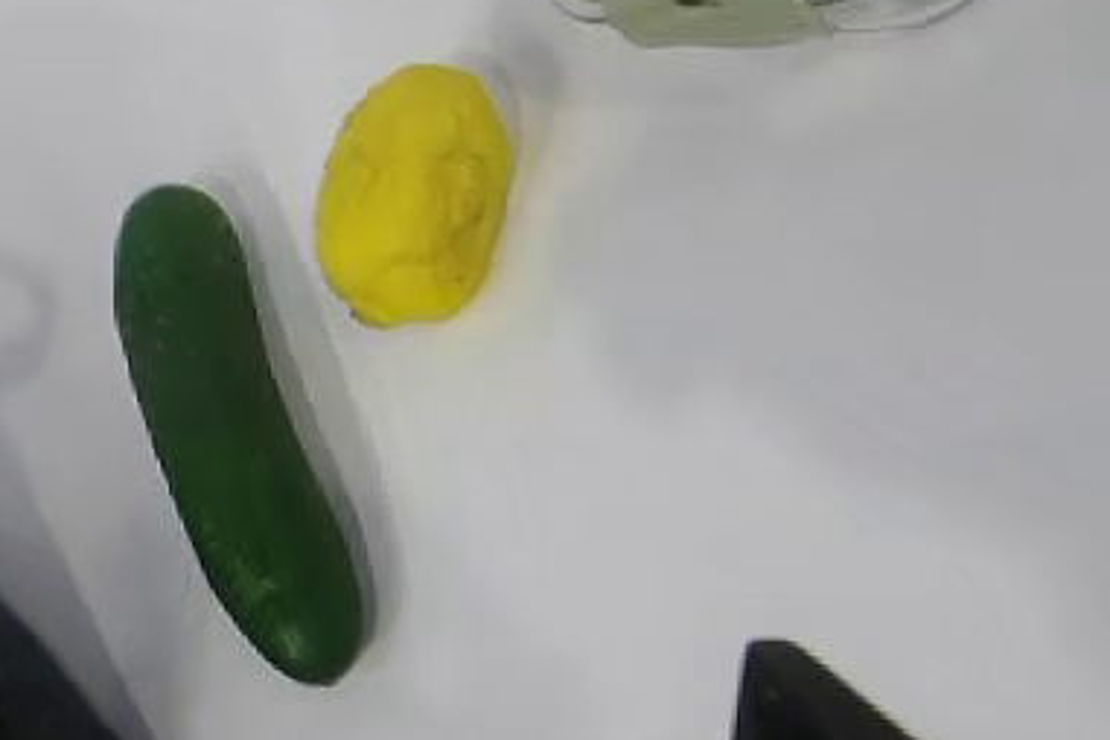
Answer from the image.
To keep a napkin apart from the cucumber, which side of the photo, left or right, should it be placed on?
Right
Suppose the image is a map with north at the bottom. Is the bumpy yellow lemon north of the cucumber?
No
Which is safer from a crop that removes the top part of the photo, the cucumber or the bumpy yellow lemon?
The cucumber
